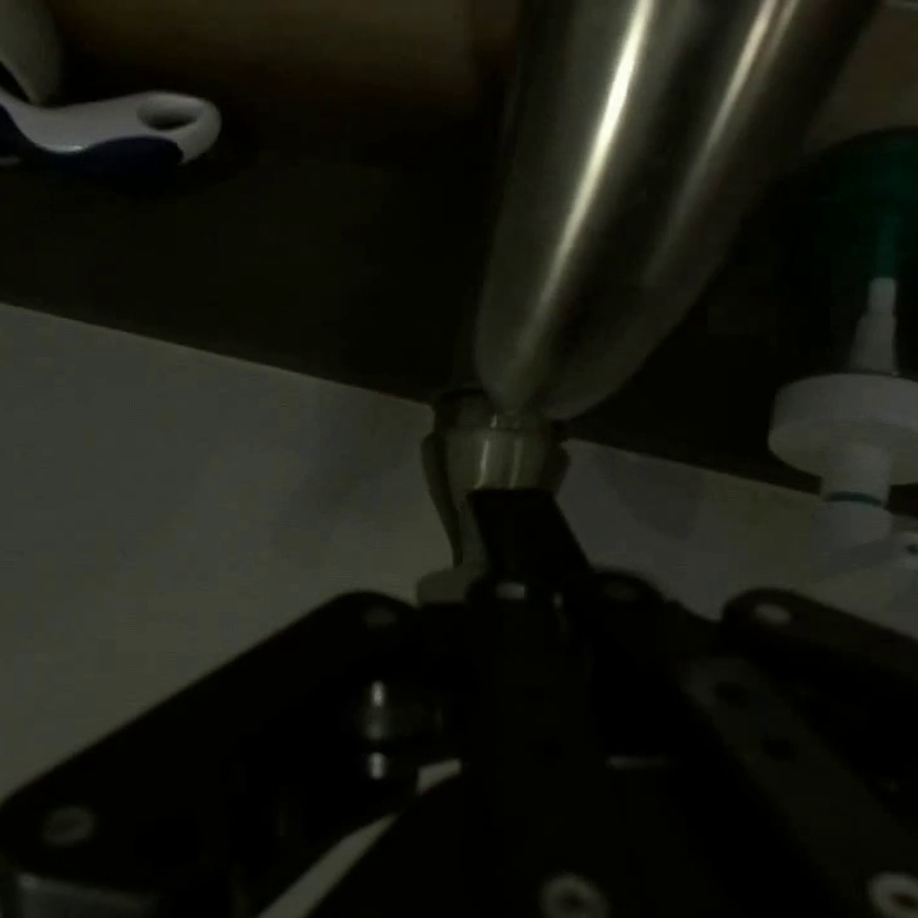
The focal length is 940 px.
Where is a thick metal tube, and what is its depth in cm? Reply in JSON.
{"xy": [672, 87], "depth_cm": 12.0}
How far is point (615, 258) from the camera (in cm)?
14.1
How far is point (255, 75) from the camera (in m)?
0.410
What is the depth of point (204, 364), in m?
0.453
